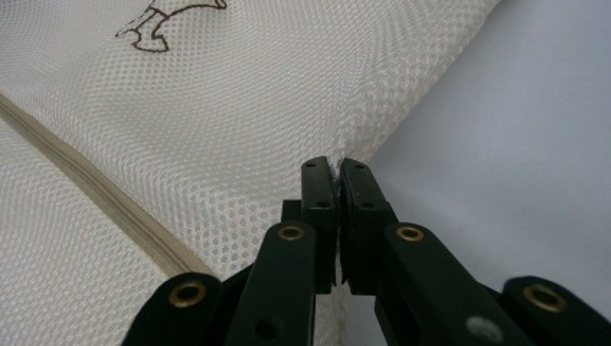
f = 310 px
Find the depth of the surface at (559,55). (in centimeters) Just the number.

15.4

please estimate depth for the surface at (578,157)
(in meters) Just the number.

0.130

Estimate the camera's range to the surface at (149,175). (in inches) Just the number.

6.7

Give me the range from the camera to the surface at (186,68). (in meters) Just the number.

0.216

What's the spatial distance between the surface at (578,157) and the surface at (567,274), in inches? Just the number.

2.0

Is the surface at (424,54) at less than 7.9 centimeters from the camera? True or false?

false

